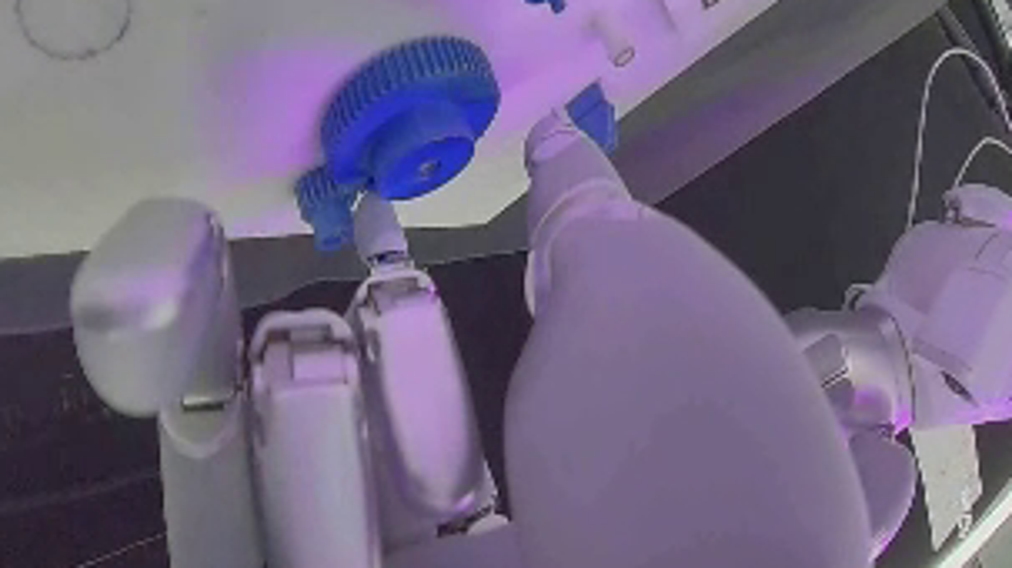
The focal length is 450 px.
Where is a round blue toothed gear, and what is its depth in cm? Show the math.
Position in the image: (409, 121)
Edges: (344, 186), (479, 51)
Size in the image = √((479 − 344)² + (186 − 51)²) = 191 px
Actual size ≈ 5.6 cm
Depth = focal length × actual size ÷ size in the image = 450 × 5.6 ÷ 191 = 13.2 cm
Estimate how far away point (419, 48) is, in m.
0.123
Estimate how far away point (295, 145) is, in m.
0.136
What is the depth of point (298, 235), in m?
0.194
